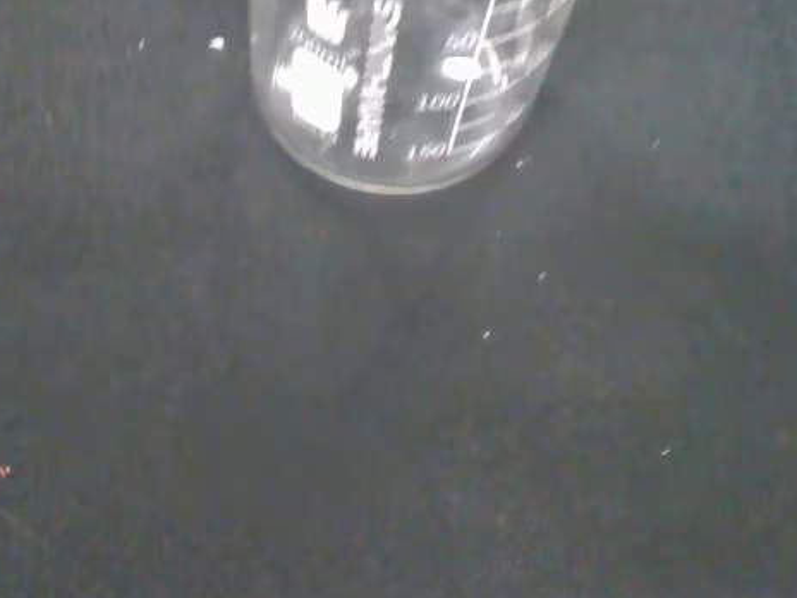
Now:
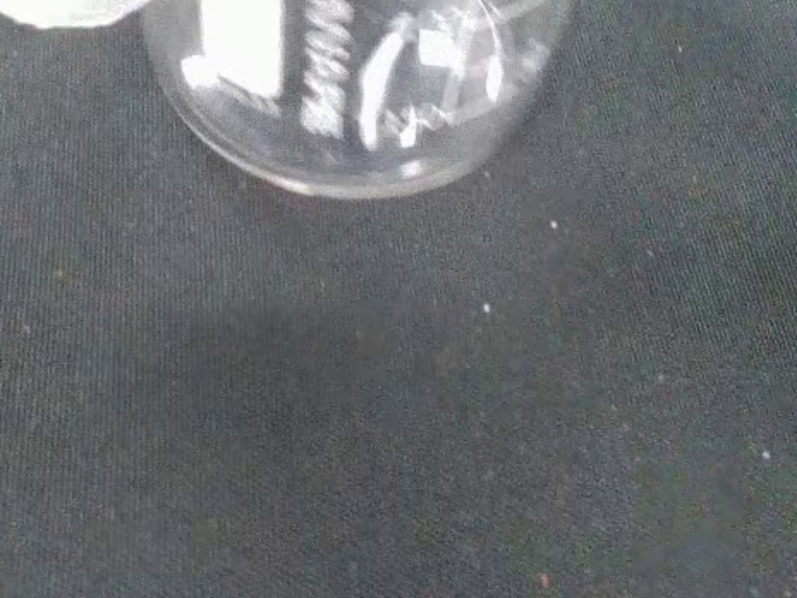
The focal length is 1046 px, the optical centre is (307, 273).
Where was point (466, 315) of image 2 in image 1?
[473, 337]
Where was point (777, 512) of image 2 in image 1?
[668, 493]
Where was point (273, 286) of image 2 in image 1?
[341, 305]
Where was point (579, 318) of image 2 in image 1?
[553, 345]
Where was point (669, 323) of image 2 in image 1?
[616, 354]
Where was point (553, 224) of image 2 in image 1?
[545, 273]
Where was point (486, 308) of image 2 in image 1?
[488, 333]
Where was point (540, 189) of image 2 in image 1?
[539, 245]
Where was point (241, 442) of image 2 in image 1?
[311, 415]
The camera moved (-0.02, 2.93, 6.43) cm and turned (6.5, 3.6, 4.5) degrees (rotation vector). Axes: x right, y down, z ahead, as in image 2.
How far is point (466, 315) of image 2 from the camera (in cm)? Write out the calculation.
Same point in image 1: (473, 337)
Lens distortion: small
With the camera's turn undone = (473, 337) rotated by (-6.5, -3.6, -4.5) degrees = (417, 446)
Parallax in y = 446 - 315 = 131 px
Pixels from centre = 446 - 273 = 173 px
Depth = (focal length * move down - pixels from centre * move ahead) / parallax = (1046 * 2.93 - 173 * 6.43) / 131 = (3064.78 - 1112.39) / 131 = 1952.39 / 131 = 14.9 cm
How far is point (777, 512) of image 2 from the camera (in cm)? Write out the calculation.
Same point in image 1: (668, 493)
Lens distortion: small
With the camera's turn undone = (668, 493) rotated by (-6.5, -3.6, -4.5) degrees = (626, 587)
Parallax in x = 626 - 777 = -151 px
Pixels from centre = 626 - 307 = 319 px
Depth = (focal length * move right - pixels from centre * move ahead) / parallax = (1046 * (-0.02) - 319 * 6.43) / (-151) = (-20.92 - 2051.17) / (-151) = -2072.09 / (-151) = 13.7 cm
